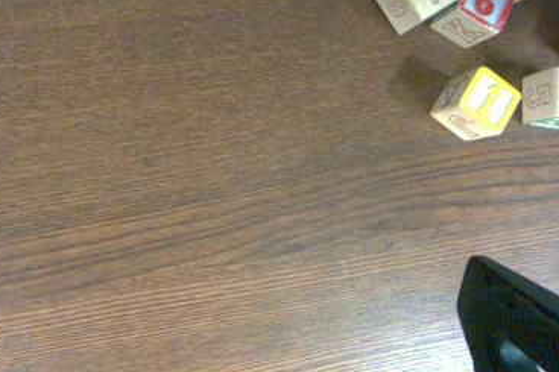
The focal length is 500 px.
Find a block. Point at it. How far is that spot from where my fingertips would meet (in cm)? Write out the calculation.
Where the fingertips would meet: pixel (216, 288), depth ≈ 9.5 cm
Block: pixel (474, 107), depth ≈ 27.9 cm
Ahead = object depth - fingertip depth = 27.9 - 9.5 = 18.4 cm
Right of the fingertips ≈ 14.5 cm
Down from the fingertips ≈ -3.7 cm
Total distance = √(ahead² + right² + down²) = √(18.4² + 14.5² + (-3.7)²) = 23.7 cm
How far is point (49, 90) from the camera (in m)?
0.279
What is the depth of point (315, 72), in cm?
30.3
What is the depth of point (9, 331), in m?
0.252
